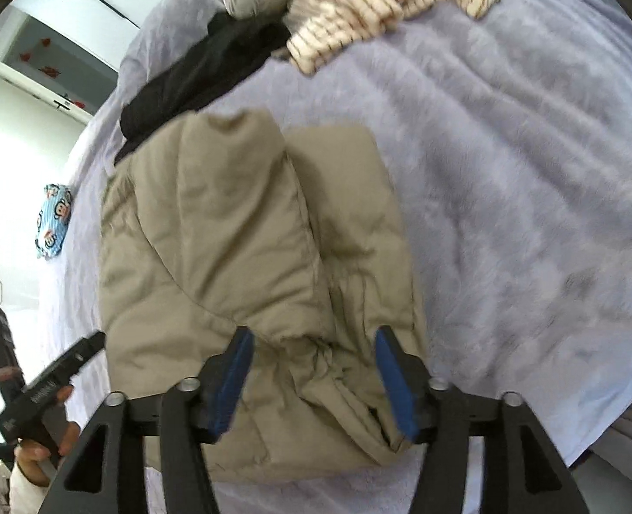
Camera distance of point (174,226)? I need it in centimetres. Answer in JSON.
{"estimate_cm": 18}
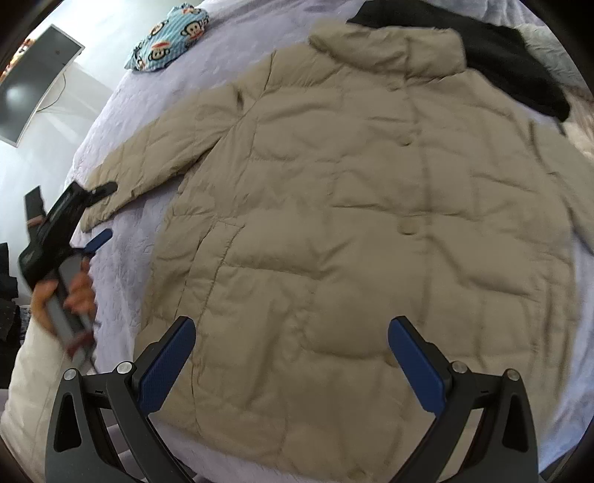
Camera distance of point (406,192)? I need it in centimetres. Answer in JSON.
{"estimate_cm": 19}
